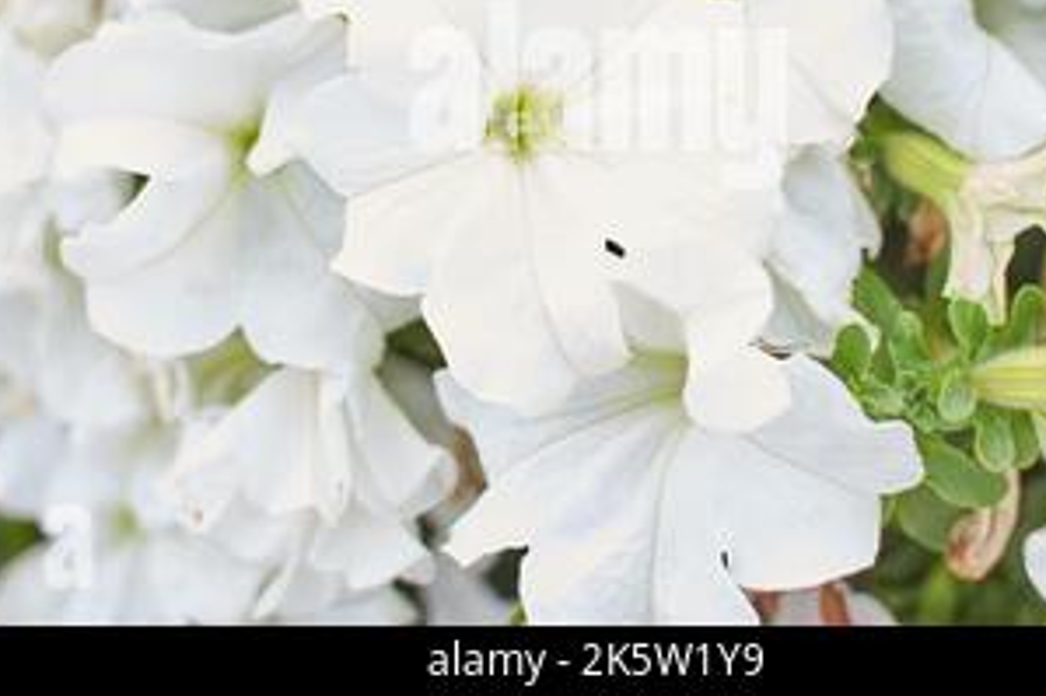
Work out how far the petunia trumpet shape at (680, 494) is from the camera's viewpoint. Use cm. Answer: 54.6 cm
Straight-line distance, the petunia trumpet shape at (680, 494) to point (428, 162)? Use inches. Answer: 2.6 in
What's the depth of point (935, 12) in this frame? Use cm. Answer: 56.4 cm
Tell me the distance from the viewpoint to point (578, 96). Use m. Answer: 0.537 m
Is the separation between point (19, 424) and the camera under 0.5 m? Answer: nope
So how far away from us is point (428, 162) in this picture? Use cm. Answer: 53.4 cm
